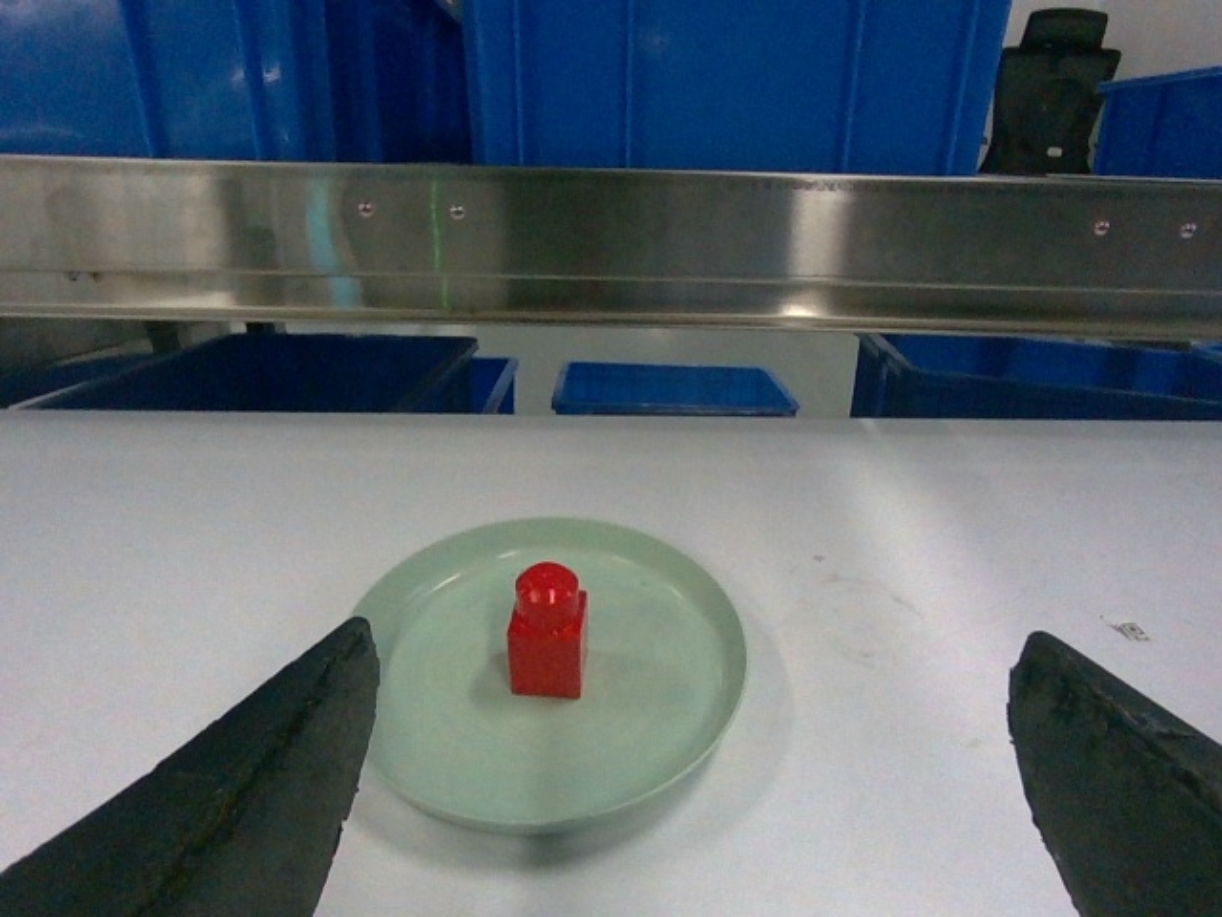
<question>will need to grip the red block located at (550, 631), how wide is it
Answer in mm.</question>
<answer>32mm</answer>
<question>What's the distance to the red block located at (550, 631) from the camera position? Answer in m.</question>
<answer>0.316m</answer>
